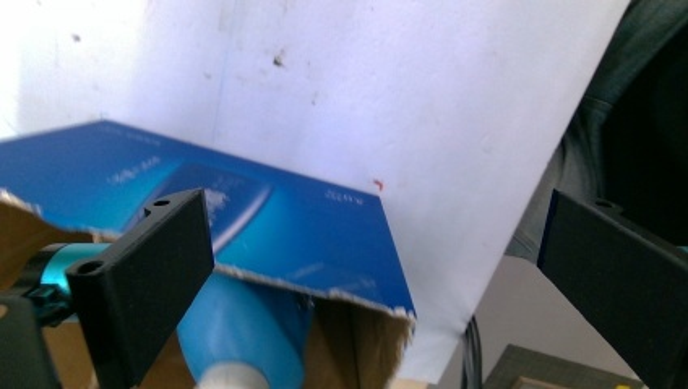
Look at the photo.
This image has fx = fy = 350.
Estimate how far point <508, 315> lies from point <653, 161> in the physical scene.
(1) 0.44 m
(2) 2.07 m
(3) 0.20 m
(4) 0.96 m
(4) 0.96 m
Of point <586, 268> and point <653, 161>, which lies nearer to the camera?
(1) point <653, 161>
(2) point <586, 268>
(2) point <586, 268>
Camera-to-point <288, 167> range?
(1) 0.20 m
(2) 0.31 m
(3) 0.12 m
(2) 0.31 m
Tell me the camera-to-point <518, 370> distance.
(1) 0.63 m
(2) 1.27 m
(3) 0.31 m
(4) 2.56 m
(2) 1.27 m
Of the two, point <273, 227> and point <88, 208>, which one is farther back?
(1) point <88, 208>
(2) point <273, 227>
(2) point <273, 227>
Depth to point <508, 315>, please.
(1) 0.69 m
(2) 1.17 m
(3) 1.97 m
(2) 1.17 m
